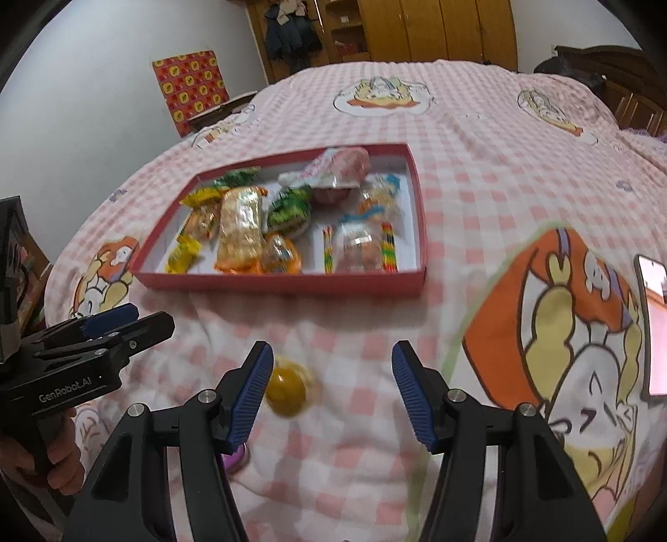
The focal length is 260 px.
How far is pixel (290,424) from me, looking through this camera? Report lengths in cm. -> Approximately 13.8 cm.
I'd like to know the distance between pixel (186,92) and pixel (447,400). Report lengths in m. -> Approximately 2.556 m.
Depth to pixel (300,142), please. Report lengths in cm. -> Approximately 41.1 cm.
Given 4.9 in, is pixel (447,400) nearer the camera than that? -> Yes.
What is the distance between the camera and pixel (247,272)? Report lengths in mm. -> Approximately 201 mm.
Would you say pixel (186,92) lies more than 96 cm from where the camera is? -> Yes.
